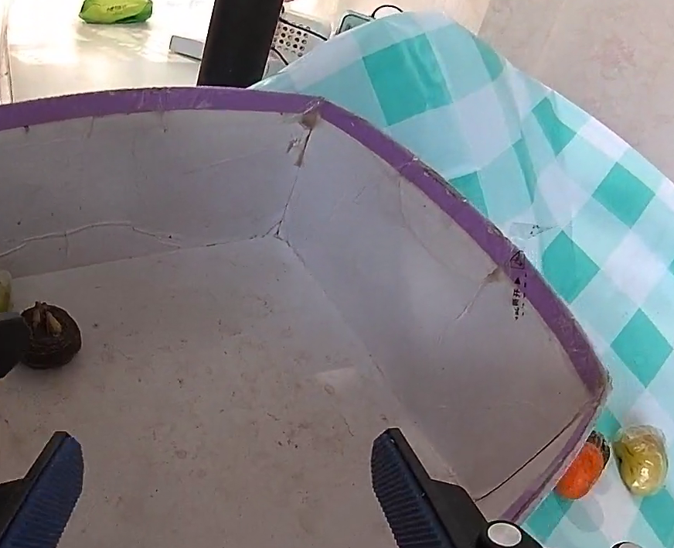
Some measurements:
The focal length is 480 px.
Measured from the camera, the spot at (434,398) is 273 mm away.
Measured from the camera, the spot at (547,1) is 783 mm away.
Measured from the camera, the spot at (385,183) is 288 mm away.
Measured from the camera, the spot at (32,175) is 226 mm away.
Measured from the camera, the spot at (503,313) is 238 mm away.
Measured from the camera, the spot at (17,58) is 477 mm away.
